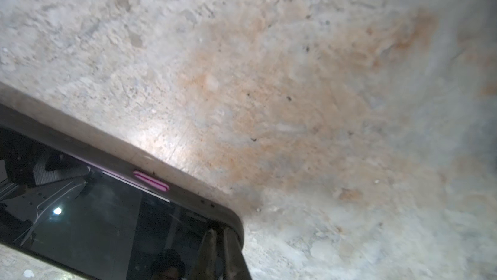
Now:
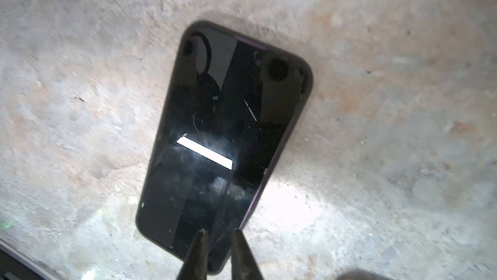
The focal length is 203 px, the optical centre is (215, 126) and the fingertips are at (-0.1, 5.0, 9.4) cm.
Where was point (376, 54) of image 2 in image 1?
[259, 121]
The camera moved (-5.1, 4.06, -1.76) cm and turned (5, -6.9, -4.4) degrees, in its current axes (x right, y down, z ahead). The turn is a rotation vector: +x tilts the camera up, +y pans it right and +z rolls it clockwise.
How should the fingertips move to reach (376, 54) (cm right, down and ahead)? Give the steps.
Match in image 1: (259, 121)
Lens distortion: small
With the camera's turn undone = (259, 121) rotated by (-5, 6.9, 4.4) degrees = (285, 143)
Shift in x = 285 - 376 = -91 px
Pixels from centre = 285 - 215 = 70 px
Depth = (focal length * move right - pixels from centre * move ahead) / shift = (203 * (-5.1) - 70 * (-1.76)) / (-91) = (-1035.3 - (-123.2)) / (-91) = -912.1 / (-91) = 10.0 cm
Right of the camera ≈ 7.9 cm
Down from the camera ≈ -3.4 cm
From the fingertips = (right, down, depth) - fingertips = (7.9, -3.4, 10.0) - (-0.1, 5.0, 9.4) = (8.0, -8.4, 0.6) cm
Would closing now pinch that exact spot? no
